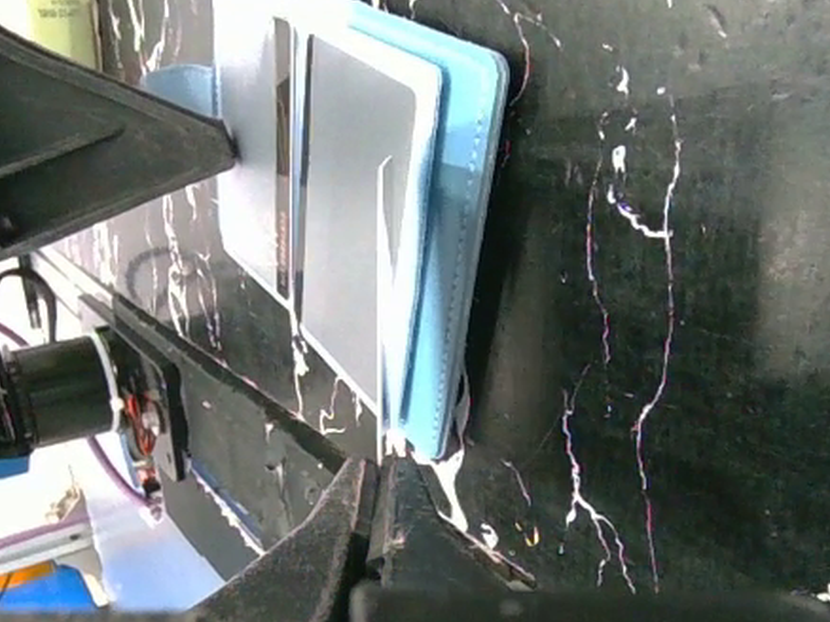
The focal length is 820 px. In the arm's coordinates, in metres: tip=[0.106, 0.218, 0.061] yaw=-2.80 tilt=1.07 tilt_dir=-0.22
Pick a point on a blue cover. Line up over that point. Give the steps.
Blue cover: pixel (472, 65)
Spot straight below the gripper: (585, 409)
Offset right in the image: about -0.031 m
Offset up in the image: about 0.068 m
Image right, in the arm's axes = (cos(yaw), sin(yaw)) = (cos(-2.80), sin(-2.80)) = (-0.942, -0.335)
Image up, in the arm's axes = (-sin(yaw), cos(yaw)) = (0.335, -0.942)
Move = offset right * image right + offset up * image up = -0.031 * (-0.942, -0.335) + 0.068 * (0.335, -0.942) = (0.052, -0.054) m
Target = tip + move = (0.106, 0.218) + (0.052, -0.054) = (0.158, 0.164) m
Length of the move = sqrt(0.052^2 + (-0.054)^2) = 0.075 m
Lined up before the move (within 0.02 m)? 0.075 >= 0.02, so no
